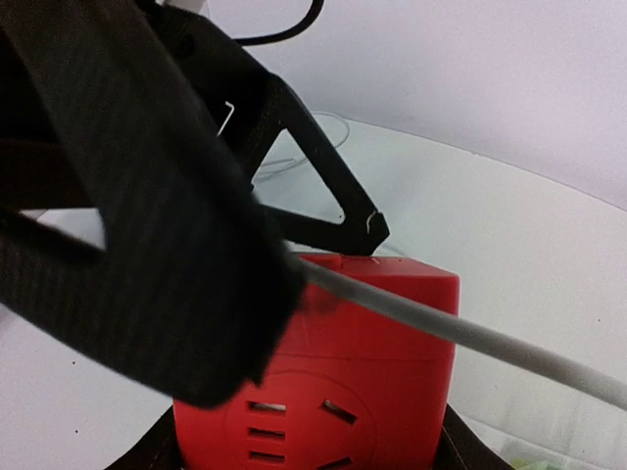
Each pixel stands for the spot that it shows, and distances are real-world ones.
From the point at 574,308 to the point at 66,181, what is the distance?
322 millimetres

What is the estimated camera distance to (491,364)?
0.194 metres

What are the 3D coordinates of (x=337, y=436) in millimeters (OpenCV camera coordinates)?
(6, 41, 60)

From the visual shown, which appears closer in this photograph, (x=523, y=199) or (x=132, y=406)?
(x=132, y=406)

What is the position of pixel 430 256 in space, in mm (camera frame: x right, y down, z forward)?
(105, 17, 272)

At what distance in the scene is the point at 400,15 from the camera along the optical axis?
34.2cm

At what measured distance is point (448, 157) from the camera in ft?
1.243

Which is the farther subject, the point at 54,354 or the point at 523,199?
the point at 523,199

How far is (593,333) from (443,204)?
189 millimetres

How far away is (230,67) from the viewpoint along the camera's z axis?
4.14 inches

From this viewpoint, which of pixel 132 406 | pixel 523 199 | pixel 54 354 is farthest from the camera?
pixel 523 199

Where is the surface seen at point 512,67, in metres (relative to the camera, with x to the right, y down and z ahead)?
(0.235, -0.192, 0.301)

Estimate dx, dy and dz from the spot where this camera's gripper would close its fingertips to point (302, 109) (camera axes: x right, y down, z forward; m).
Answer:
(-0.001, -0.100, 0.029)

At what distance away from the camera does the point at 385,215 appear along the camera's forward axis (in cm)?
31.5

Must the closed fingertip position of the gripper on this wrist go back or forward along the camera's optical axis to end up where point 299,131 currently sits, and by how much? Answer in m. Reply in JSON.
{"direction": "forward", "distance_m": 0.028}

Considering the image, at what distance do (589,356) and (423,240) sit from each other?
0.174m

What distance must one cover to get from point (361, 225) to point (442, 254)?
0.605ft

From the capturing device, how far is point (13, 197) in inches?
2.48

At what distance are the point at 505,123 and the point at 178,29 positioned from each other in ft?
1.313

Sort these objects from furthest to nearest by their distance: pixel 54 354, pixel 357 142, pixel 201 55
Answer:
pixel 357 142 > pixel 54 354 > pixel 201 55

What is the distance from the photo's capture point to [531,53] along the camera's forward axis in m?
0.275

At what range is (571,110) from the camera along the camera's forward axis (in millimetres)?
283

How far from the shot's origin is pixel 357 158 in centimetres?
39.5

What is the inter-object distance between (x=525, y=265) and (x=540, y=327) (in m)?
0.063

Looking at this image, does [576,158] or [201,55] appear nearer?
[201,55]

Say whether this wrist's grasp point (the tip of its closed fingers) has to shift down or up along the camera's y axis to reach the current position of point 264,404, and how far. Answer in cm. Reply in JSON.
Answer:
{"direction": "up", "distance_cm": 1.8}

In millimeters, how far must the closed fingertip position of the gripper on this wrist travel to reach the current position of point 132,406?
178
